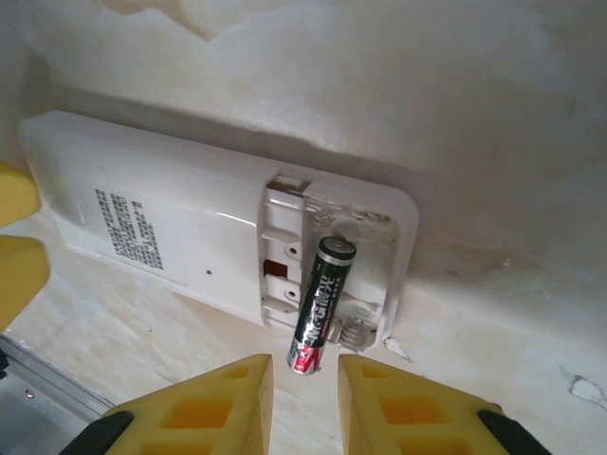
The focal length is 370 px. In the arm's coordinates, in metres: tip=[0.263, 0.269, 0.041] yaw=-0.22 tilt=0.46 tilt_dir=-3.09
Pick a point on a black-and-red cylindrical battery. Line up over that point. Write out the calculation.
Black-and-red cylindrical battery: pixel (320, 303)
Where the gripper would land: (327, 332)
Offset right in the picture ~ -0.003 m
Offset up in the picture ~ 0.010 m
Picture right, in the arm's axes = (cos(yaw), sin(yaw)) = (cos(-0.22), sin(-0.22)) = (0.976, -0.218)
Picture up, in the arm's axes = (-sin(yaw), cos(yaw)) = (0.218, 0.976)
Move = offset right * picture right + offset up * picture up = -0.003 * (0.976, -0.218) + 0.010 * (0.218, 0.976) = (-0.001, 0.010) m
New position = tip + move = (0.263, 0.269) + (-0.001, 0.010) = (0.262, 0.279) m
Distance to move = sqrt((-0.001)**2 + 0.010**2) = 0.010 m
Lined up to begin with (within 0.02 m)? 0.010 < 0.02, so yes
